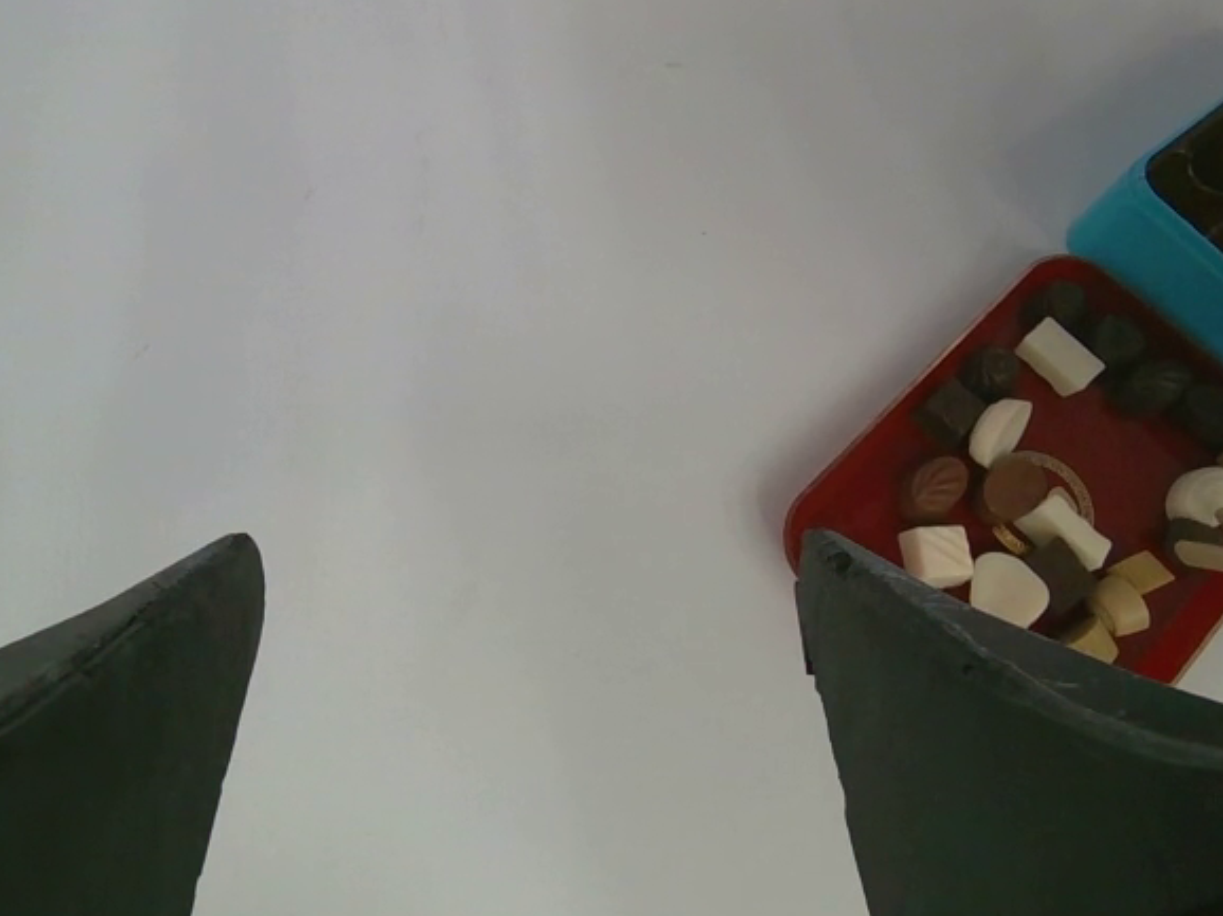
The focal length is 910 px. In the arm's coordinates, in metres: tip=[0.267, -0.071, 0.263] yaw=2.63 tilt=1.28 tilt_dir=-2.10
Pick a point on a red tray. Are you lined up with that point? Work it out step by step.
Red tray: pixel (1128, 458)
Where the gripper would land if it went straight down: (501, 715)
Offset right in the image ≈ 0.306 m
Offset up in the image ≈ 0.119 m
Image right, in the arm's axes = (cos(yaw), sin(yaw)) = (cos(2.63), sin(2.63)) = (-0.872, 0.490)
Image up, in the arm's axes = (-sin(yaw), cos(yaw)) = (-0.490, -0.872)
Move = offset right · image right + offset up · image up = 0.306 · (-0.872, 0.490) + 0.119 · (-0.490, -0.872) = (-0.325, 0.046) m
New position = tip + move = (0.267, -0.071) + (-0.325, 0.046) = (-0.058, -0.025) m
Length of the move = √((-0.325)² + 0.046²) = 0.328 m
Lined up (within 0.02 m)? 0.328 ≥ 0.02, so no
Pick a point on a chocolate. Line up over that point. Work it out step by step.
Chocolate: pixel (1158, 379)
Where the gripper would land if it went straight down: (501, 715)
Offset right in the image ≈ 0.318 m
Offset up in the image ≈ 0.153 m
Image right, in the arm's axes = (cos(yaw), sin(yaw)) = (cos(2.63), sin(2.63)) = (-0.872, 0.490)
Image up, in the arm's axes = (-sin(yaw), cos(yaw)) = (-0.490, -0.872)
Move = offset right · image right + offset up · image up = 0.318 · (-0.872, 0.490) + 0.153 · (-0.490, -0.872) = (-0.352, 0.022) m
New position = tip + move = (0.267, -0.071) + (-0.352, 0.022) = (-0.085, -0.049) m
Length of the move = √((-0.352)² + 0.022²) = 0.353 m
Lined up before the move (within 0.02 m)? 0.353 ≥ 0.02, so no
